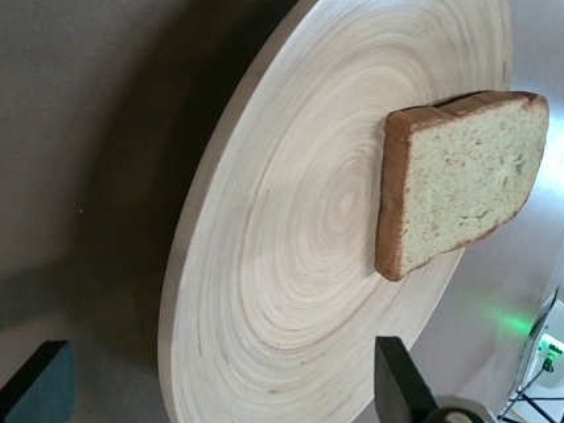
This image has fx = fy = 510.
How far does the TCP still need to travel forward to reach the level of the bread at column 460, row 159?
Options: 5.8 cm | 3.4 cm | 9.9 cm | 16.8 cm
16.8 cm
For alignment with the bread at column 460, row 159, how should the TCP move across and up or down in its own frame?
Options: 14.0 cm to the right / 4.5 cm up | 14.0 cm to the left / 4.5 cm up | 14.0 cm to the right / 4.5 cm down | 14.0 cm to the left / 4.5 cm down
14.0 cm to the right / 4.5 cm up
